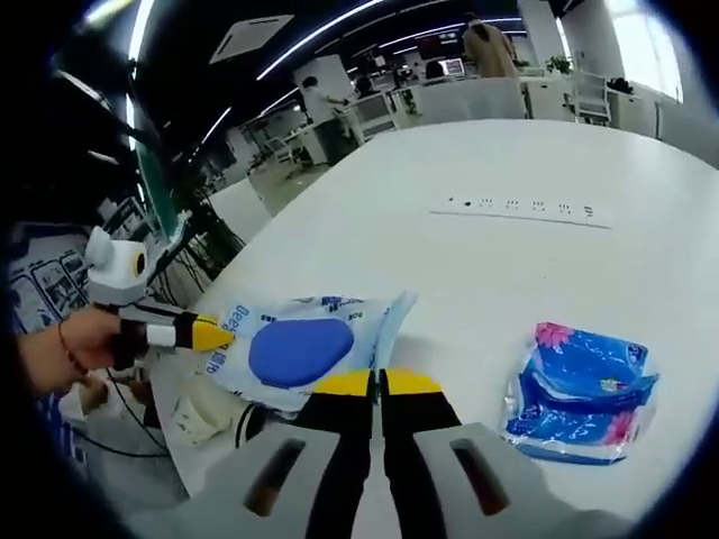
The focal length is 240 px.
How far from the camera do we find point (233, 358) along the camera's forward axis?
18.7 cm

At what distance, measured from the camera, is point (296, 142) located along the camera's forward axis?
154.12 inches

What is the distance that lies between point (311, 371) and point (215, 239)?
59.9cm

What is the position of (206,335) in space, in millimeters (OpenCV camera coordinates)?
(-164, 72, 182)

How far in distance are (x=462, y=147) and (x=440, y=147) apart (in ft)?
0.21

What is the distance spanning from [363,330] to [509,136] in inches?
25.15

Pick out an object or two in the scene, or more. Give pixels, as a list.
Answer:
- blue tissue packet [579,393]

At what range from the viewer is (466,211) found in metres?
0.33

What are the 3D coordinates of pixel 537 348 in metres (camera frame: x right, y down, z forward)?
(0.134, 0.071, 0.149)

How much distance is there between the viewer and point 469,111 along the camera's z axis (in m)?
0.78

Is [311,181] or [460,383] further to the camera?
[311,181]

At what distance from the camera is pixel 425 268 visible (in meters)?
0.28

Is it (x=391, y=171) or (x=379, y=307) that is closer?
(x=379, y=307)

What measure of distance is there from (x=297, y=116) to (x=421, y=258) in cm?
532.7

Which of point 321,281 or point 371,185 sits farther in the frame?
point 371,185

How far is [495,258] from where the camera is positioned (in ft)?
0.82

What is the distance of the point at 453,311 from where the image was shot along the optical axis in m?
0.23

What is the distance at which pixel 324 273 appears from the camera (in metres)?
0.35
